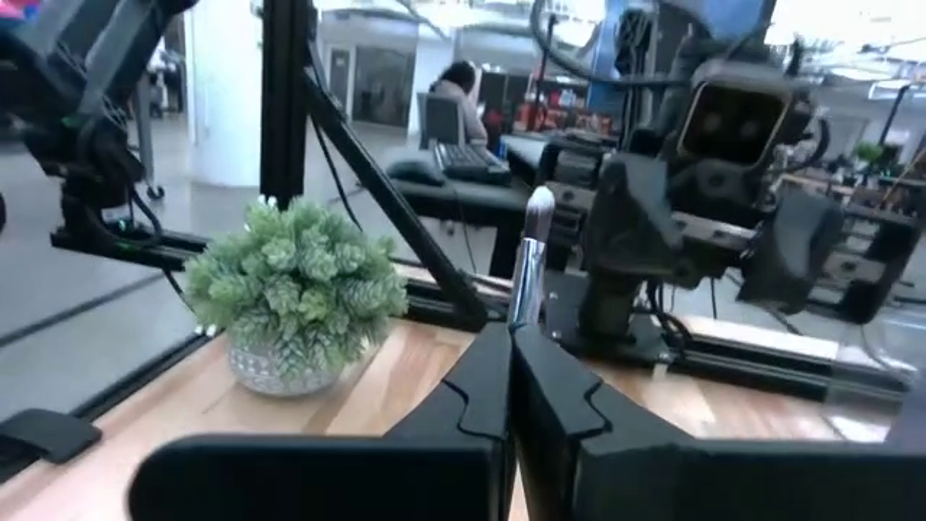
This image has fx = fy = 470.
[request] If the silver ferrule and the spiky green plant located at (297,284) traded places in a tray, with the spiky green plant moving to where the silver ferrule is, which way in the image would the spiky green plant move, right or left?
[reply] right
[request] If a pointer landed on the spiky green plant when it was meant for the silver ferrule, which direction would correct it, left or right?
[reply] right
